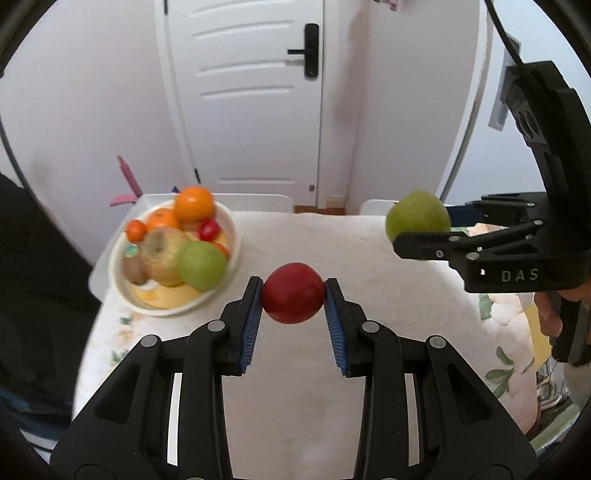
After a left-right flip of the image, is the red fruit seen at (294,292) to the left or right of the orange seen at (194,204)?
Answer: left
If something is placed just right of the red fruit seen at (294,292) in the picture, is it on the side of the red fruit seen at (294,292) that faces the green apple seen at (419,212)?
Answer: yes
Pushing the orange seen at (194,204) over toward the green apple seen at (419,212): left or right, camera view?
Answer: right
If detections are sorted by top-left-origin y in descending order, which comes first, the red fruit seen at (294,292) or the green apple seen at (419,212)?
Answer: the red fruit
